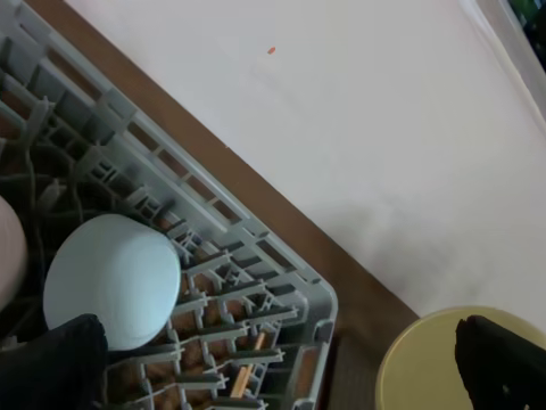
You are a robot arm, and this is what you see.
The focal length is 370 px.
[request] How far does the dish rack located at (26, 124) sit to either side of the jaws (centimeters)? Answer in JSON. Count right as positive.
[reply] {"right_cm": -24.2}
